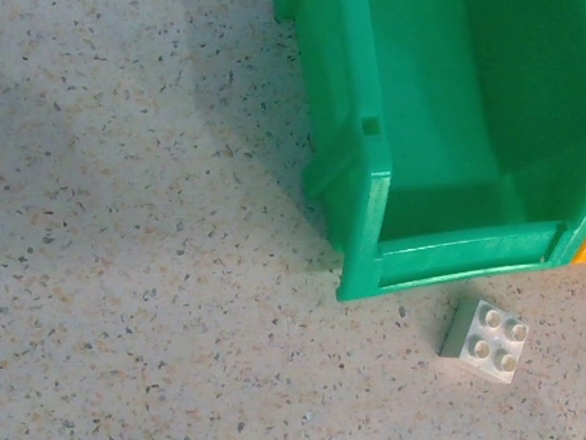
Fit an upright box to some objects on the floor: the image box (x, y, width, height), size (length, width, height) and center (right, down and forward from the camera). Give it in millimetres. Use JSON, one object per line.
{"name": "white toy brick", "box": [440, 299, 89, 84], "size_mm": [35, 32, 23], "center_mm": [94, 60, 244]}

